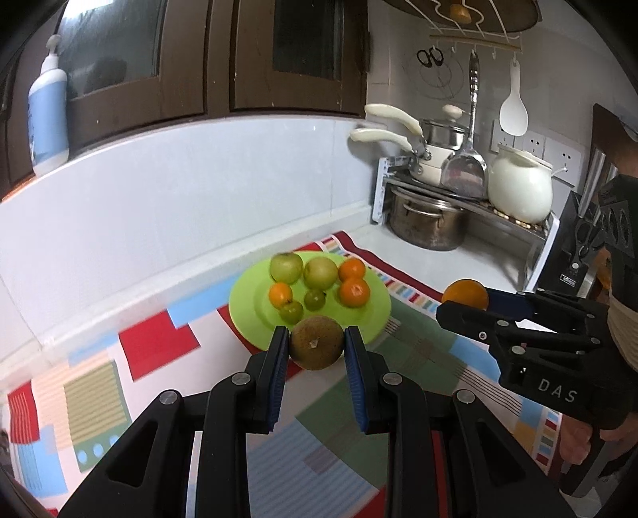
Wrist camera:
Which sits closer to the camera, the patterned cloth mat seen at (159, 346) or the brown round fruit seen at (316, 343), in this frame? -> The brown round fruit.
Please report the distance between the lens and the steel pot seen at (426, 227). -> 46.6 cm.
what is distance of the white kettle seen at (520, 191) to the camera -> 30.2 cm.
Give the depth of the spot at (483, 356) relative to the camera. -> 25.7 cm.
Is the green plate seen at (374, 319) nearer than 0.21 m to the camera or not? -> Nope.
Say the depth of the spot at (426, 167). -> 43.5 cm.
